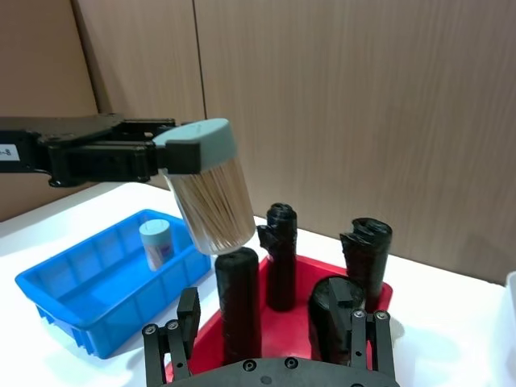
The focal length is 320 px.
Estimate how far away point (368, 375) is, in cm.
10.8
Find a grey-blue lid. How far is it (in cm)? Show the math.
Location: (155, 231)
Opposite edges: (140, 235), (169, 230)
Size in the image = sqrt((169 - 140)**2 + (235 - 230)**2) = 29 px
Real size ~ 4.6 cm
Distance = focal length * real size / size in the image = 320 * 4.6 / 29 = 50.8 cm
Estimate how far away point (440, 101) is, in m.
0.444
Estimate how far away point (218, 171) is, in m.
0.194
